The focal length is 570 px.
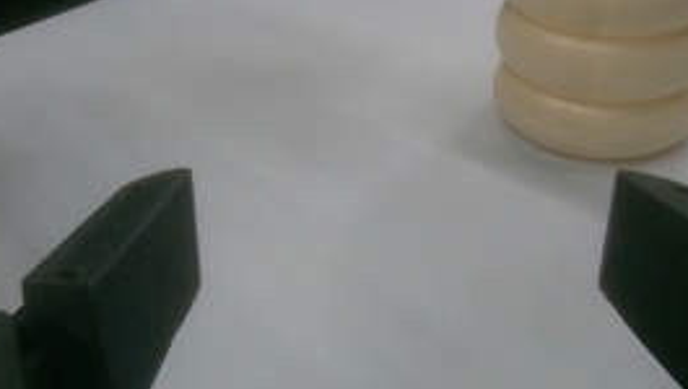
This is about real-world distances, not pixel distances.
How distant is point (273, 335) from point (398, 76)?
0.195 m

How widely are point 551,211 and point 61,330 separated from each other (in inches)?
8.64

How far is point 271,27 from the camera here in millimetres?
436

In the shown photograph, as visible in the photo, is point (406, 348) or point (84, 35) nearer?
point (406, 348)

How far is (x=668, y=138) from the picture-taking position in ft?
0.828

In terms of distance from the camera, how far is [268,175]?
0.295 metres

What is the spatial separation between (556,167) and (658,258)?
0.631 feet

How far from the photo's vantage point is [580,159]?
0.271 m

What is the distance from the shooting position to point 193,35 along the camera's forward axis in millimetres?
447

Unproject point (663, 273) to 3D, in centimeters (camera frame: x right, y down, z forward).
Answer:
(4.8, 1.2, 8.5)

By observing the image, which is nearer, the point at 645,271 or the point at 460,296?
the point at 645,271

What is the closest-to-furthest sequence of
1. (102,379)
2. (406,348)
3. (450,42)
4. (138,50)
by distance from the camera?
1. (102,379)
2. (406,348)
3. (450,42)
4. (138,50)

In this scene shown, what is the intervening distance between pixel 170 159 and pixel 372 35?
0.571 ft

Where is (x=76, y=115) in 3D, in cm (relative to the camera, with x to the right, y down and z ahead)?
(-17.7, -5.3, 37.2)

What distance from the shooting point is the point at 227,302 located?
0.236 meters

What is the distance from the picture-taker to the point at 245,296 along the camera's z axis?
237 millimetres

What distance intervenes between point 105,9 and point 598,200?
1.539ft

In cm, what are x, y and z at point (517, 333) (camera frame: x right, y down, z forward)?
(6.3, 5.0, 20.6)

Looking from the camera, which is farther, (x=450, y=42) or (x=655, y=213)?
(x=450, y=42)

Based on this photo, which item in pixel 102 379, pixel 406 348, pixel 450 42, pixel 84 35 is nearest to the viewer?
pixel 102 379

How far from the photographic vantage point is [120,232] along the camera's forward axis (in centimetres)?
7.8

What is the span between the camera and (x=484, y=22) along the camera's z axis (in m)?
0.396

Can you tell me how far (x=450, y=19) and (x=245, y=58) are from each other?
0.498 feet
